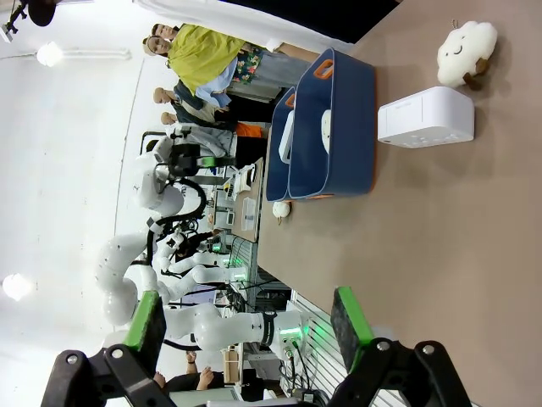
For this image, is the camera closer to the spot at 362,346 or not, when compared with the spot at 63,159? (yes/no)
Yes
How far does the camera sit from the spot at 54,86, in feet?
13.4 ft
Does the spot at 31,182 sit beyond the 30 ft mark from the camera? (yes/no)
No
